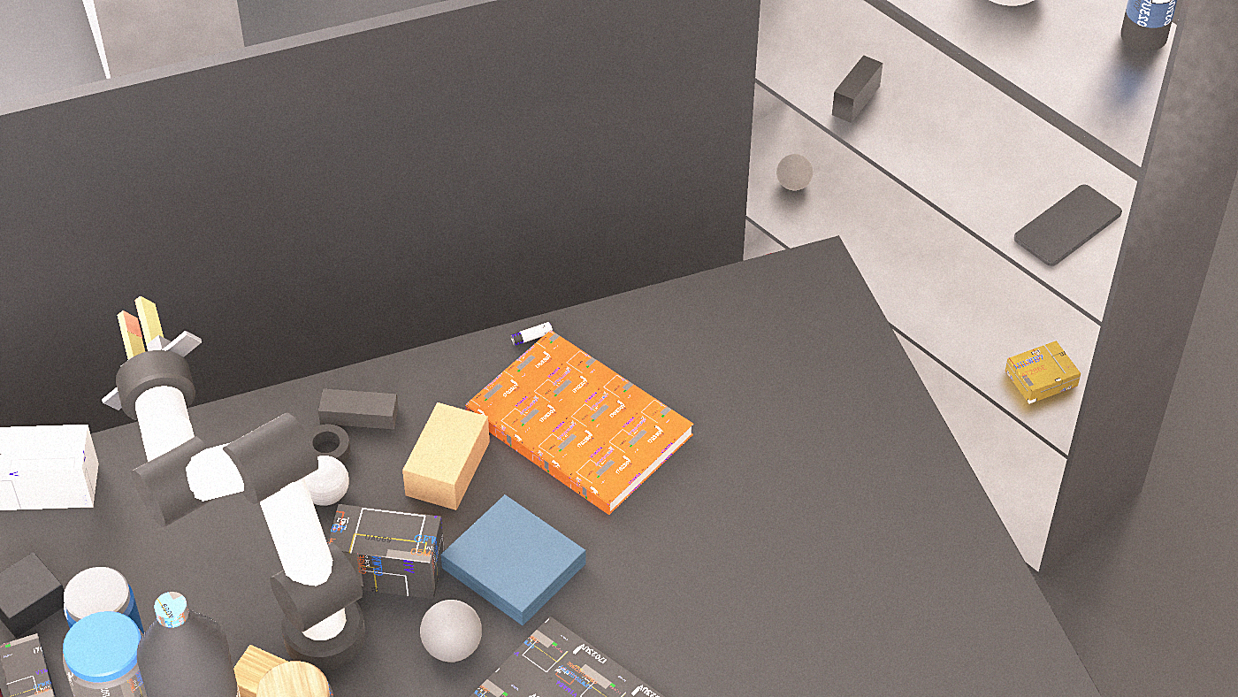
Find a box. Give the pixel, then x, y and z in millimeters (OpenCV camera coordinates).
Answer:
(513, 559), at (-117, 234, 2538)

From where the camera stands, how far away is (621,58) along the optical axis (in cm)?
297.8

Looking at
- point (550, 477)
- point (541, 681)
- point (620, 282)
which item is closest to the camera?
point (541, 681)

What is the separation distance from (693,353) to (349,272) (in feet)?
1.882

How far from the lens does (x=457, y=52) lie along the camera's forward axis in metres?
2.870

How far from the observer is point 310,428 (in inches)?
106.00

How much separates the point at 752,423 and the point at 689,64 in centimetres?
57.3

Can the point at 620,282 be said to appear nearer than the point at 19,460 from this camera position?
No

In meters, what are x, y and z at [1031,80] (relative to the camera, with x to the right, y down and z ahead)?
(0.522, -0.338, 2.892)

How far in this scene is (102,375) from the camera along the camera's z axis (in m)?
3.082

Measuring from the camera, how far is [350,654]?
247.3 centimetres

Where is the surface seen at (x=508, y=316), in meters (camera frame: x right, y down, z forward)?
(-0.158, -0.046, 3.282)

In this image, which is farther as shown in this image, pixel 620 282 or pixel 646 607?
pixel 620 282

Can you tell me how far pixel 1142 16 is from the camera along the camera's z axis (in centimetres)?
289.0

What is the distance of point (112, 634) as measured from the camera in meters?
2.342

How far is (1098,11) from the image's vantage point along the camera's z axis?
297.8 centimetres

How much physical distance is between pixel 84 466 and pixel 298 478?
1.214ft

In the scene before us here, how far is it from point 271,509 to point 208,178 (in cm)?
68.1
